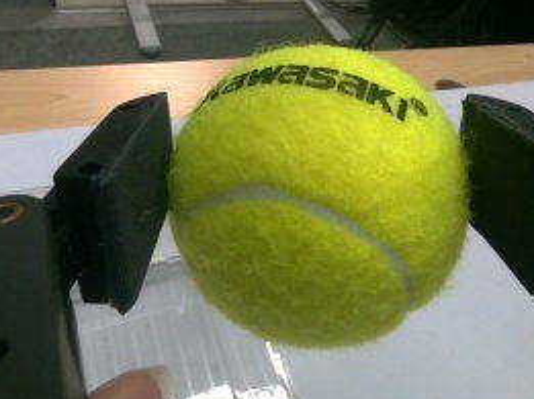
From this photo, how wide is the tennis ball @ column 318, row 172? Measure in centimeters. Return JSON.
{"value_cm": 5.4}
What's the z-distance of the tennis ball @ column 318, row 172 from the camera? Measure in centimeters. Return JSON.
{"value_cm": 6.6}
